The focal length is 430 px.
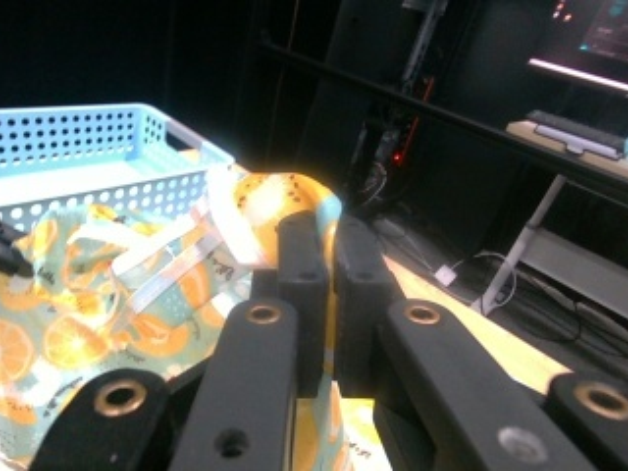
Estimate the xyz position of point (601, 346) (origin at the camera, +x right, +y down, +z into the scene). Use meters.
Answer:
(1.117, 0.433, 1.735)

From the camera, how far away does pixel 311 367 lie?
8.0 centimetres

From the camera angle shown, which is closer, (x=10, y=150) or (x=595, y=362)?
(x=10, y=150)

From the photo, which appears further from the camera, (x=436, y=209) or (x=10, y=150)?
(x=436, y=209)

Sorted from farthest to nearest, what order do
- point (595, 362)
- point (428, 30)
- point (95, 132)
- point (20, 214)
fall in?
point (428, 30) > point (595, 362) > point (95, 132) > point (20, 214)

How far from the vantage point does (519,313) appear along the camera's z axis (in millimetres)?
1790

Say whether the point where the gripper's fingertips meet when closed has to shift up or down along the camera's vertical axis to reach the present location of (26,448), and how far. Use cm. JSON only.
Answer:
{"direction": "down", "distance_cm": 12.5}

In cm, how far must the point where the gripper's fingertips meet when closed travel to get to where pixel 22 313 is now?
27.2

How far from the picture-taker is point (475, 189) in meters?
1.800

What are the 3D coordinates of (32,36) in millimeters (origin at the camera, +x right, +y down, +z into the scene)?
(-723, -513, 1038)

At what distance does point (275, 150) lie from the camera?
5.441 ft

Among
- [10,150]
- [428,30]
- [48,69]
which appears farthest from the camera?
[428,30]

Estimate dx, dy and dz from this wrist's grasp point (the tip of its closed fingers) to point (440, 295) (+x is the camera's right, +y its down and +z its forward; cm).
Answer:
(15.7, 6.9, 43.6)

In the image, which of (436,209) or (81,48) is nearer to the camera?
(81,48)

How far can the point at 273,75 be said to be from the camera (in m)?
1.529

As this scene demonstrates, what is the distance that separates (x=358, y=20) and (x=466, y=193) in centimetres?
83.3

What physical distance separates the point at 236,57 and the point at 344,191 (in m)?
0.718

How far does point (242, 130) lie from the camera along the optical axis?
1.620 metres

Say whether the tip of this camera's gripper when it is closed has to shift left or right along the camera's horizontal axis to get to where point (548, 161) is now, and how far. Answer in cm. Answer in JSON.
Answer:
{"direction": "right", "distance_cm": 53.4}

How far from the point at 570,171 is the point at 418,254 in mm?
1034

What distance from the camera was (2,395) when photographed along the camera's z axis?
26.5 centimetres

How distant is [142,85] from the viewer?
1319mm

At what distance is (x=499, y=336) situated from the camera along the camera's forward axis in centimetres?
50.2

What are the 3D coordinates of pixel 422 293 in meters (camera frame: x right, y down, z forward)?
(0.133, 0.072, 0.537)

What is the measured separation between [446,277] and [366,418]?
62.86 inches

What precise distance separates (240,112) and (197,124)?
0.166 m

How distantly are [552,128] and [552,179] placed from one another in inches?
13.40
